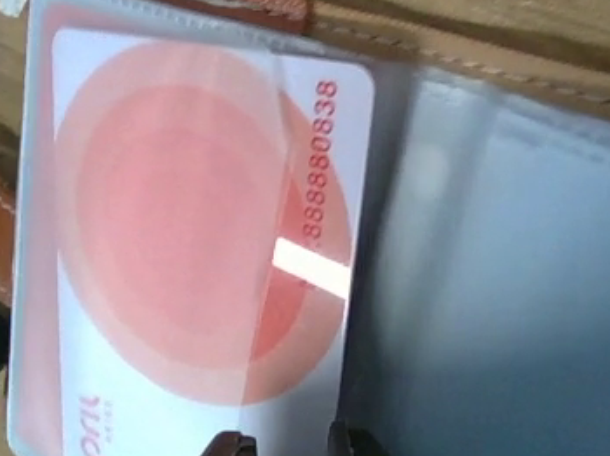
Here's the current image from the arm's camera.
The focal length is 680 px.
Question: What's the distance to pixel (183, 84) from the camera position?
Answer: 9.3cm

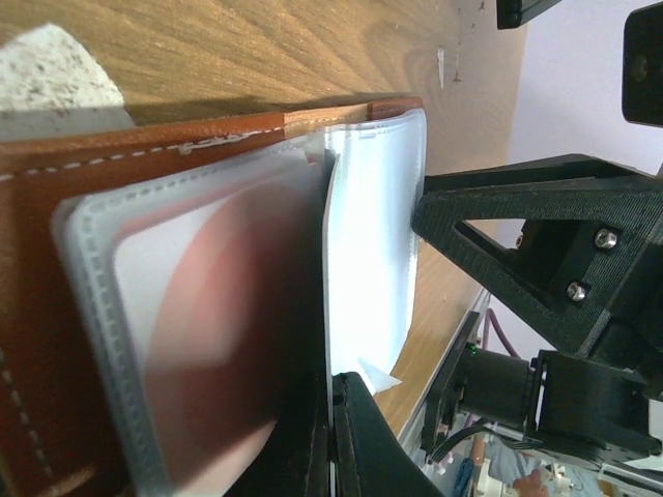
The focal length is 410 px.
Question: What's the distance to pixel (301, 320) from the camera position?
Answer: 10.0cm

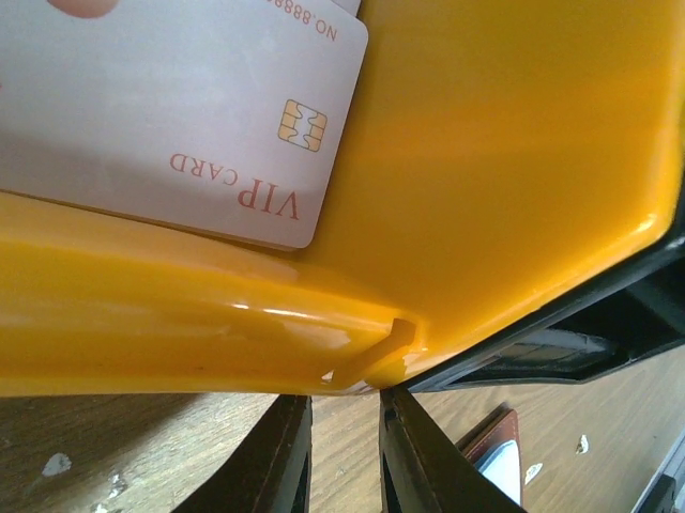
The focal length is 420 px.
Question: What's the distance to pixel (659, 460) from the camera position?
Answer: 39.5cm

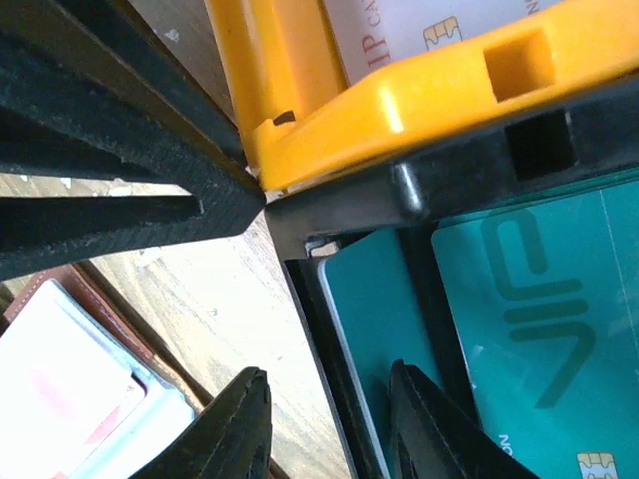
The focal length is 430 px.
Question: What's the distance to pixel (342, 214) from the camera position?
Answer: 7.0cm

